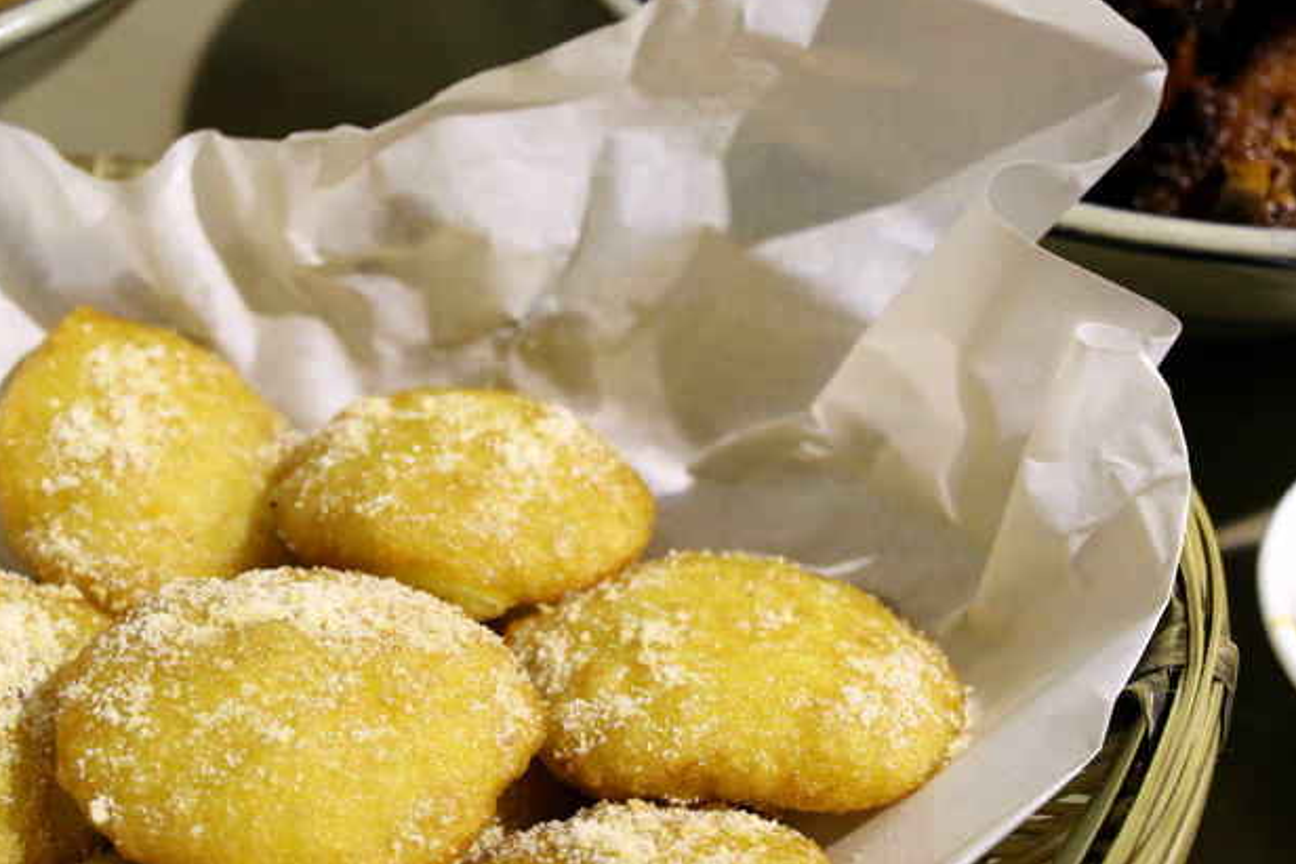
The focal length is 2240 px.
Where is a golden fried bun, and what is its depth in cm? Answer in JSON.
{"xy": [295, 736], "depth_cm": 26.0}
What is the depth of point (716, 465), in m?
0.34
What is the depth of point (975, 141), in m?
0.32
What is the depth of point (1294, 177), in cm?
34.1
